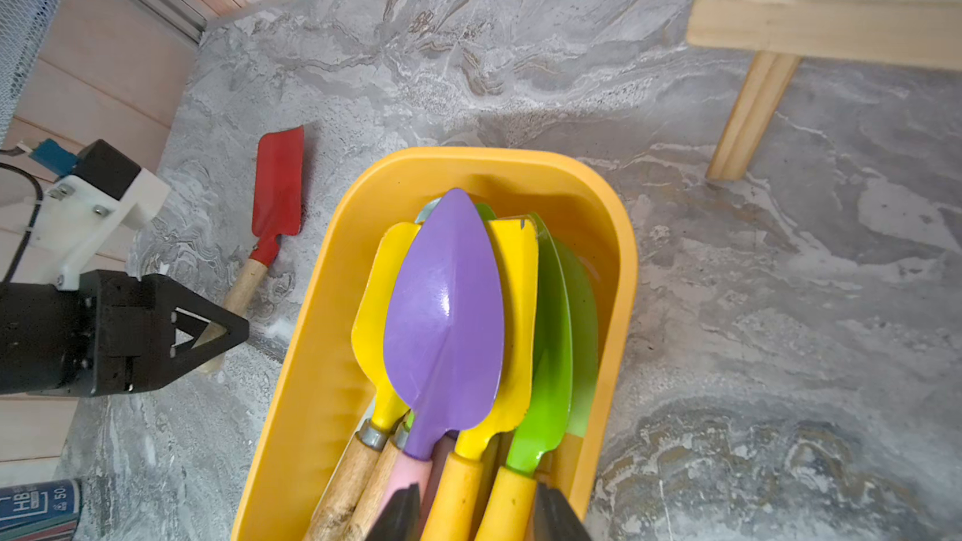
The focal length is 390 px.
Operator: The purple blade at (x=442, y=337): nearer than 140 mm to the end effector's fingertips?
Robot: Yes
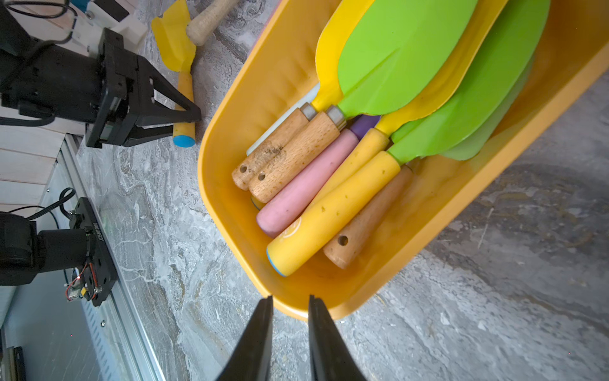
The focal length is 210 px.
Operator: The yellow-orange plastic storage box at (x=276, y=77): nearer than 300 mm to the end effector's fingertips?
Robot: Yes
